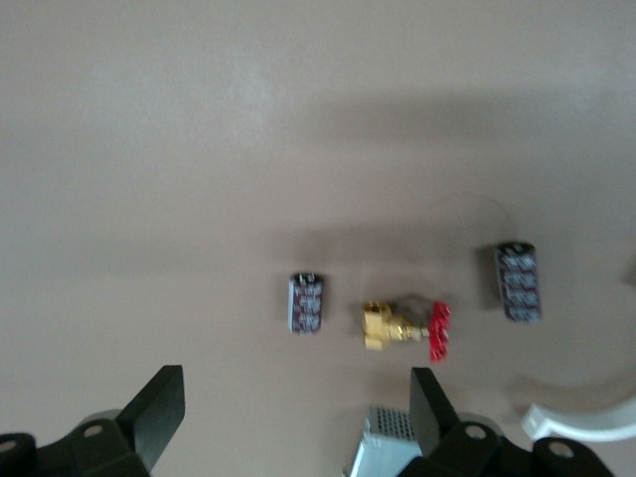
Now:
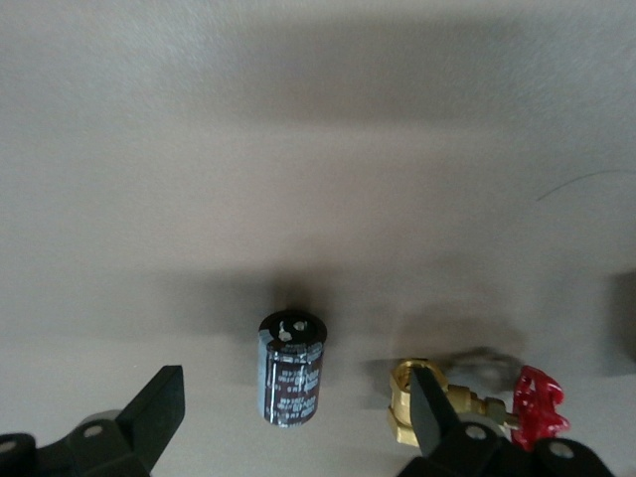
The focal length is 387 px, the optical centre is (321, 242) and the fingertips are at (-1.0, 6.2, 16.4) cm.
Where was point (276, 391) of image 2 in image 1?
[298, 311]
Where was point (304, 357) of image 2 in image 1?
[313, 292]
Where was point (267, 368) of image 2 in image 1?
[294, 297]
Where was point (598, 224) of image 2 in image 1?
[463, 220]
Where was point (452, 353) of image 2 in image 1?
[396, 296]
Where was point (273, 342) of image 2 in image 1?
[297, 284]
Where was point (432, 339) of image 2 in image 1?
[384, 288]
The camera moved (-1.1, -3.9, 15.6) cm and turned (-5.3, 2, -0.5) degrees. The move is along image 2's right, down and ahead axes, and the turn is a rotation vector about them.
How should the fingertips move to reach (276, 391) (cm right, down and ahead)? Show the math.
Match in image 1: (298, 311)
Lens distortion: small
Corrected for the turn = (298, 311) rotated by (5.3, -2, 0.5) degrees = (284, 274)
Shift in y = 274 − 391 = -117 px
Pixels from centre = 274 − 242 = 32 px
Depth = (focal length × move down − pixels from centre × move ahead) ÷ shift = (387 × (-3.9) − 32 × 15.6) ÷ (-117) = (-1509.3 − 499.2) ÷ (-117) = -2008.5 ÷ (-117) = 17.2 cm
Right of the camera = (x − centre x) × depth ÷ focal length = (276 − 321) × 17.2 ÷ 387 = -2.0 cm
Down from the camera = (y − centre y) × depth ÷ focal length = (391 − 242) × 17.2 ÷ 387 = 6.6 cm
Offset = (right, down, depth) − fingertips = (-2.0, 6.6, 17.2) − (-1.0, 6.2, 16.4) = (-1.0, 0.4, 0.8) cm
Would closing now pinch that exact spot? maybe
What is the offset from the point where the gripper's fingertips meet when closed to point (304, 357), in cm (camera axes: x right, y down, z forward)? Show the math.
Match in image 1: (313, 292)
Lens distortion: small
Corrected for the turn = (313, 292) rotated by (5.3, -2, 0.5) degrees = (299, 256)
Shift in y = 256 − 357 = -101 px
Pixels from centre = 256 − 242 = 14 px
Depth = (focal length × move down − pixels from centre × move ahead) ÷ shift = (387 × (-3.9) − 14 × 15.6) ÷ (-101) = (-1509.3 − 218.4) ÷ (-101) = -1727.7 ÷ (-101) = 17.1 cm
Right of the camera = (x − centre x) × depth ÷ focal length = (304 − 321) × 17.1 ÷ 387 = -0.8 cm
Down from the camera = (y − centre y) × depth ÷ focal length = (357 − 242) × 17.1 ÷ 387 = 5.1 cm
Offset = (right, down, depth) − fingertips = (-0.8, 5.1, 17.1) − (-1.0, 6.2, 16.4) = (0.2, -1.1, 0.7) cm
Would closing now pinch that exact spot? maybe
